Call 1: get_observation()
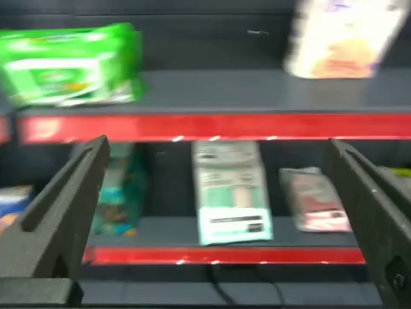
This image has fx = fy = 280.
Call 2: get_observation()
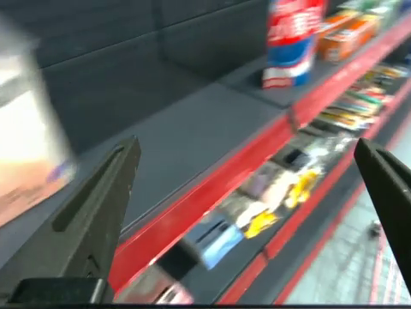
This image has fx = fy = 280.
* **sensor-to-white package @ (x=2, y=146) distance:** 27.7 cm.
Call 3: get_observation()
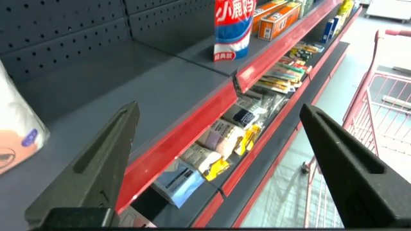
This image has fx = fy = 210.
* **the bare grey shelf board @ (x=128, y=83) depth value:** 39.0 cm.
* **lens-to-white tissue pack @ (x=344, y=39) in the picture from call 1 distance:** 45.8 cm.
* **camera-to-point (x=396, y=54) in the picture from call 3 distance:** 240.8 cm.
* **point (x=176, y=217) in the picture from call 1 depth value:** 81.5 cm.
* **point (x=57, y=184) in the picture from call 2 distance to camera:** 33.9 cm.
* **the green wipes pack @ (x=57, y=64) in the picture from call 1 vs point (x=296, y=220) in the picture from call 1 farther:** Point (x=296, y=220) in the picture from call 1.
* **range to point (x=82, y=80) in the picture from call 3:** 40.5 cm.
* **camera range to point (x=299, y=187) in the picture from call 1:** 81.5 cm.
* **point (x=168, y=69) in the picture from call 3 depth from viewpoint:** 42.4 cm.
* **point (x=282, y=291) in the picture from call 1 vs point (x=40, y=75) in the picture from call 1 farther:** Point (x=282, y=291) in the picture from call 1.
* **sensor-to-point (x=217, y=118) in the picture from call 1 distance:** 42.6 cm.
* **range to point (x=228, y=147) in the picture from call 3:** 76.4 cm.
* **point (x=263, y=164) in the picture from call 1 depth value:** 88.3 cm.
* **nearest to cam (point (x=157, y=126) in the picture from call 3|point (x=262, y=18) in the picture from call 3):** Point (x=157, y=126) in the picture from call 3.
